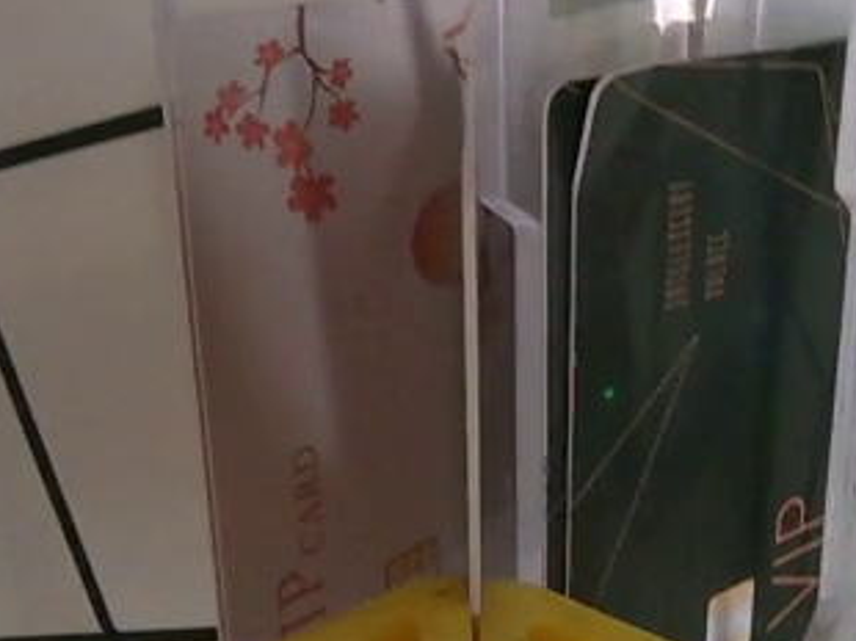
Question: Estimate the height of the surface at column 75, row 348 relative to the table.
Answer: It's 0.0 cm up.

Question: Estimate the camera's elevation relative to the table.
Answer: It's 15.6 cm up.

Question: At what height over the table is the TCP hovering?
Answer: The drop is 8.1 cm.

